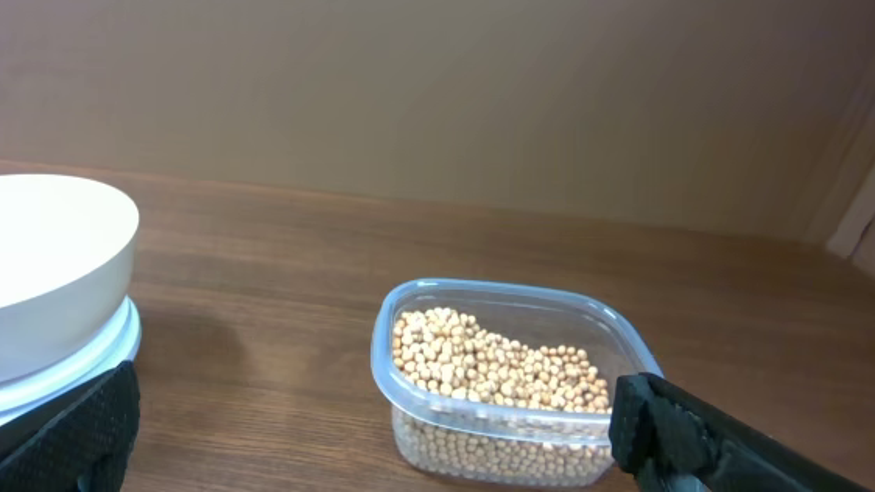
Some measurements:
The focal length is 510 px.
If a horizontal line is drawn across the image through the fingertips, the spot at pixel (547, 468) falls below it.
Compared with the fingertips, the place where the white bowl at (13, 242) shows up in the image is higher.
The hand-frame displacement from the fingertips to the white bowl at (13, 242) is 265 millimeters left, 96 millimeters down and 240 millimeters forward.
